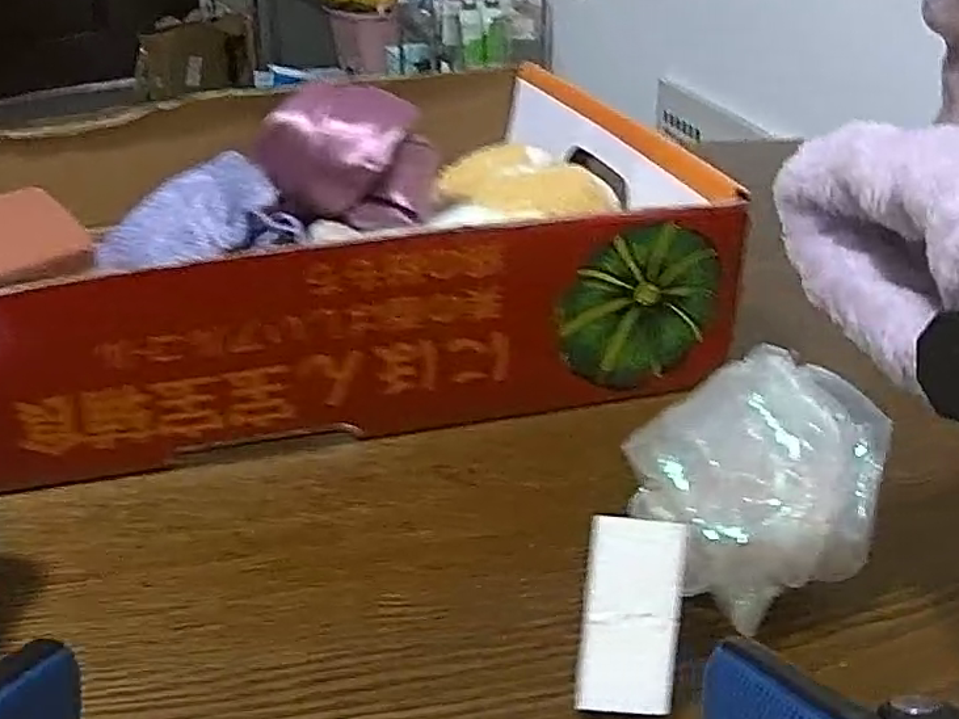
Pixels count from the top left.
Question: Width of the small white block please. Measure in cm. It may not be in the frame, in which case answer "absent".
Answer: approx. 2.1 centimetres

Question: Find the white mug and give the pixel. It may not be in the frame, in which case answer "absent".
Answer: absent

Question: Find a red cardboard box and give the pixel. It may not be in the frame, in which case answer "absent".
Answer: <270, 382>

